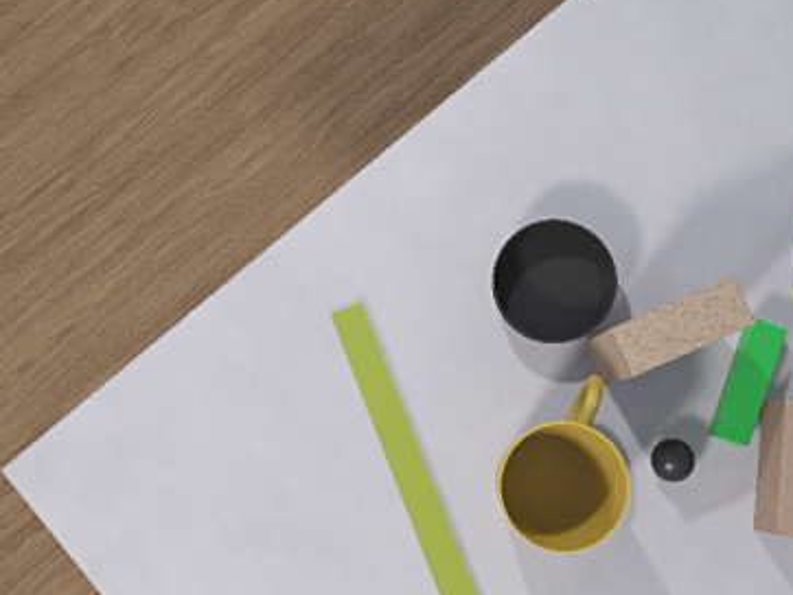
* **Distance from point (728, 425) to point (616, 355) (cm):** 11.8 cm
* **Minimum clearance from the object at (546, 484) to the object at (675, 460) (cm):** 3.7 cm
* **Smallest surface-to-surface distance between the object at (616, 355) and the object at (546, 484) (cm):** 1.0 cm
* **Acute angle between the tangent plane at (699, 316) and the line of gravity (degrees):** 90°
